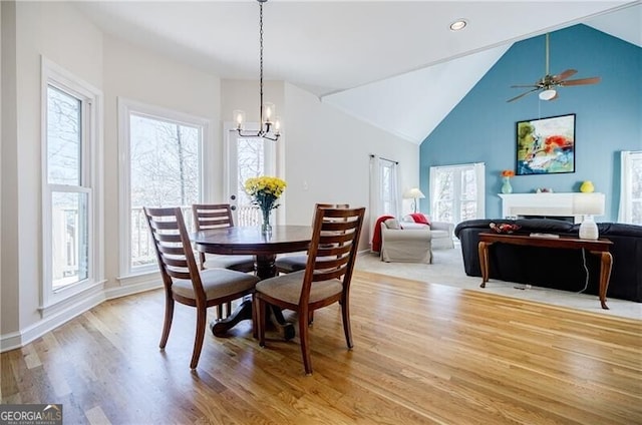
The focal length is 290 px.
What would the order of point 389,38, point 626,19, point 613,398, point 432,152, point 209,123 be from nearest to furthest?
point 613,398, point 389,38, point 209,123, point 626,19, point 432,152

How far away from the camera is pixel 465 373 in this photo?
169 cm

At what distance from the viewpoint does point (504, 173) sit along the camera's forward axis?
6723 millimetres

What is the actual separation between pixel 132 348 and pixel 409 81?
585 centimetres

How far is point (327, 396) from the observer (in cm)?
149

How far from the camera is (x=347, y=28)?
2.88 metres

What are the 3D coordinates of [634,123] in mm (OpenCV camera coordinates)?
(5862, -1660, 5504)

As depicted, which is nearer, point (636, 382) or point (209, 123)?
point (636, 382)

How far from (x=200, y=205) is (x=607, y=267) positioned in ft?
12.8

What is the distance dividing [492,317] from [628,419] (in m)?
1.21

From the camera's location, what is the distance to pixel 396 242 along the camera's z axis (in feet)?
16.1

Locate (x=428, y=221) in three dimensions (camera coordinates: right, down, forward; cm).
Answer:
(241, 19, 657)

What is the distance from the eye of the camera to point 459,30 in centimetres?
291

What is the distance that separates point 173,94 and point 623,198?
25.7 feet

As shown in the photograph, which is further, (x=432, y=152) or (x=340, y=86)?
(x=432, y=152)

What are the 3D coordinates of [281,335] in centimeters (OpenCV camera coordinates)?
(-29, 89, 214)

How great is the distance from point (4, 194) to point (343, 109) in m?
4.50

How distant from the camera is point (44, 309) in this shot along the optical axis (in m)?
2.23

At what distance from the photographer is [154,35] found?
298cm

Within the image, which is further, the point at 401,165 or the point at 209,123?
the point at 401,165

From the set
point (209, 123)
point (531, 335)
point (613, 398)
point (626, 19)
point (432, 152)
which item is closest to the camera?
point (613, 398)

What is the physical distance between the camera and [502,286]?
3.51m

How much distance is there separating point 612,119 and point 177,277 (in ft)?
26.0
